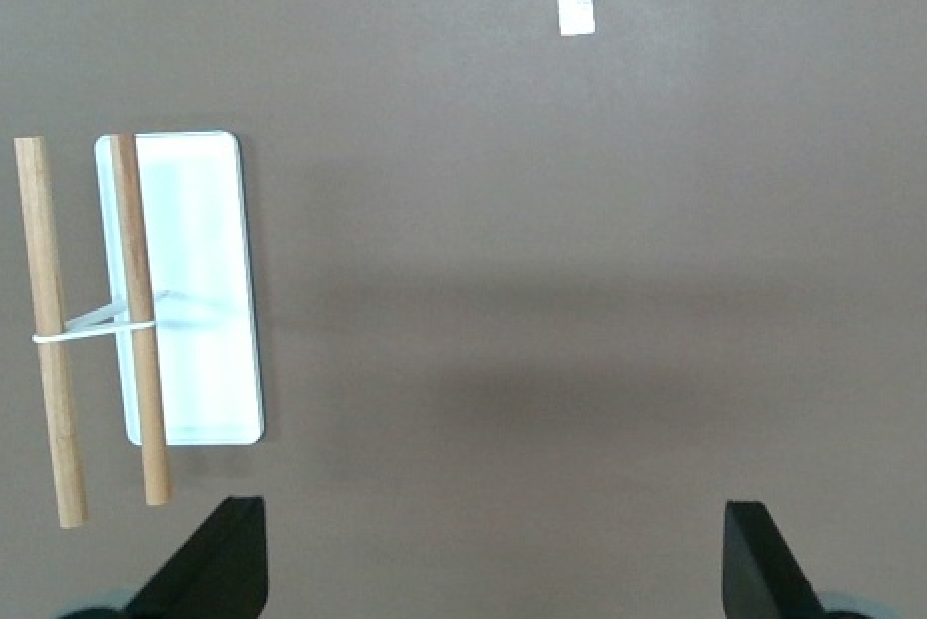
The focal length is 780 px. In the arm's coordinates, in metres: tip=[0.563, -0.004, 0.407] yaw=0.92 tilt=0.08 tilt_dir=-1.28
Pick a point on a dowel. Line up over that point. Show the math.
Dowel: at (31, 149)
Spot straight below the gripper: (561, 219)
Gap right in the picture ~ -0.302 m
Gap up in the picture ~ 0.067 m
Picture right, in the arm's axes = (cos(yaw), sin(yaw)) = (cos(0.92), sin(0.92)) = (0.606, 0.796)
Picture up, in the arm's axes = (-sin(yaw), cos(yaw)) = (-0.796, 0.606)
Move = gap right * picture right + gap up * picture up = -0.302 * (0.606, 0.796) + 0.067 * (-0.796, 0.606) = (-0.236, -0.200) m
Target = tip + move = (0.563, -0.004) + (-0.236, -0.200) = (0.327, -0.204) m
Distance to move = sqrt((-0.236)**2 + (-0.200)**2) = 0.309 m
Lined up before the move (within 0.02 m)? 0.309 >= 0.02, so no
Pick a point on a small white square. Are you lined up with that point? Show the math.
Small white square: at (573, 3)
Spot straight below the gripper: (561, 219)
Gap right in the picture ~ 0.012 m
Gap up in the picture ~ 0.155 m
Picture right, in the arm's axes = (cos(yaw), sin(yaw)) = (cos(0.92), sin(0.92)) = (0.606, 0.796)
Picture up, in the arm's axes = (-sin(yaw), cos(yaw)) = (-0.796, 0.606)
Move = gap right * picture right + gap up * picture up = 0.012 * (0.606, 0.796) + 0.155 * (-0.796, 0.606) = (-0.116, 0.103) m
Target = tip + move = (0.563, -0.004) + (-0.116, 0.103) = (0.447, 0.099) m
Distance to move = sqrt((-0.116)**2 + 0.103**2) = 0.155 m
Lined up (within 0.02 m)? 0.155 >= 0.02, so no
